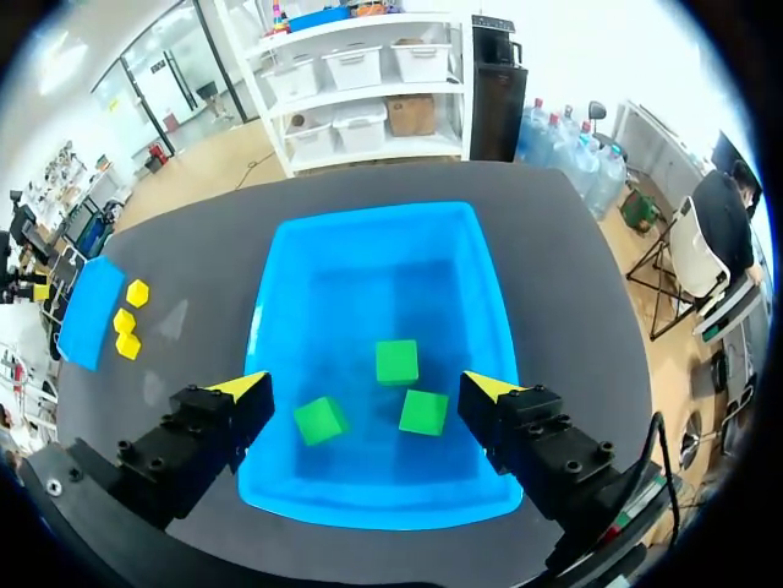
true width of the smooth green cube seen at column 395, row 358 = 1.2 inches
